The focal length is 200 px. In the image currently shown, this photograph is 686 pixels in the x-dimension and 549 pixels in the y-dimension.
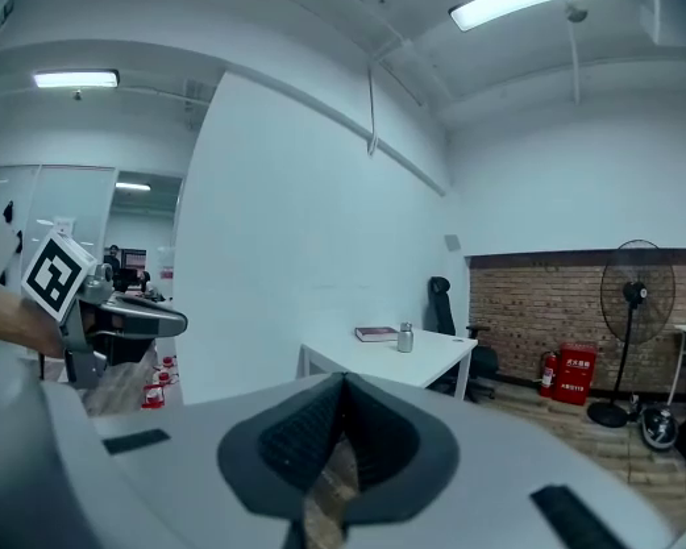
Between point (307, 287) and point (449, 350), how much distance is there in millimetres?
805

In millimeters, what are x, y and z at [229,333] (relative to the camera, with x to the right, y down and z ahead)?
(-498, 260, 788)

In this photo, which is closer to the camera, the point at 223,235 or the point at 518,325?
the point at 223,235

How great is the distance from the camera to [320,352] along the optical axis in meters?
0.87

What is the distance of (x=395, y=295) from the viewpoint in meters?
1.51

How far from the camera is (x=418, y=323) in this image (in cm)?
172.9

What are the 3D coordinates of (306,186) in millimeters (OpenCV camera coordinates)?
(-204, -488, 1038)

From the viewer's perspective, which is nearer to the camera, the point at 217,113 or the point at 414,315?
the point at 217,113

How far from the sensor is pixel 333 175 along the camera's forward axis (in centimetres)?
115.9

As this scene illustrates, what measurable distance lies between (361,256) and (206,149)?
1041mm

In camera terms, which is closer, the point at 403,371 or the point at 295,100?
the point at 403,371

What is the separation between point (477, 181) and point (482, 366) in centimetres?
205.8

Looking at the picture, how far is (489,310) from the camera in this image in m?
2.02

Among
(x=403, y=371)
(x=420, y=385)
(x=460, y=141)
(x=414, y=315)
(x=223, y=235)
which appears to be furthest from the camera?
(x=460, y=141)

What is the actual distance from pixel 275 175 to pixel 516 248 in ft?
7.59

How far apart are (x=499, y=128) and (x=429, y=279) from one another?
2.12 m

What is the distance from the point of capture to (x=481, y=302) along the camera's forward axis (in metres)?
2.10

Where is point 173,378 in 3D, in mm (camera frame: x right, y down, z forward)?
(-1099, 669, 965)

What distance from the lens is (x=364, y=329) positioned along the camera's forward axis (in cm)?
115.6

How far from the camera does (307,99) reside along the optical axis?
3.257ft

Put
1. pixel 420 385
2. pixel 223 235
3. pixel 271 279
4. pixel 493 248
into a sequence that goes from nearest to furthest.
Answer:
pixel 420 385 → pixel 223 235 → pixel 271 279 → pixel 493 248

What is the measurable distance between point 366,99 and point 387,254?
1.28 metres

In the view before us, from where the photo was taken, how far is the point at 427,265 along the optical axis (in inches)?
73.47
